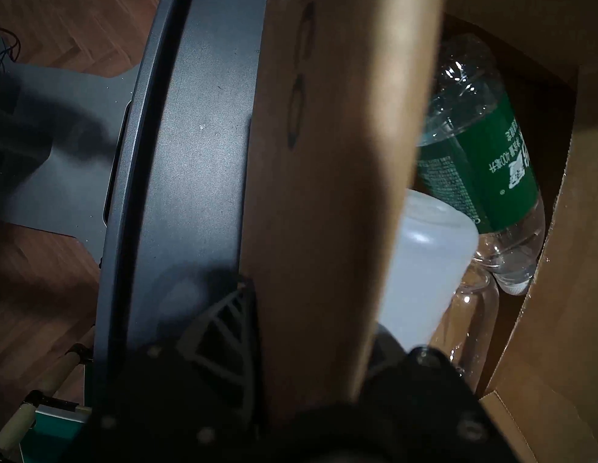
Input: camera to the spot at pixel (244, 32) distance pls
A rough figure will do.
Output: 29 centimetres
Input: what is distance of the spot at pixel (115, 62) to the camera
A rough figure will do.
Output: 95 centimetres
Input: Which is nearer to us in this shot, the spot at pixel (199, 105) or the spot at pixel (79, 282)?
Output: the spot at pixel (199, 105)
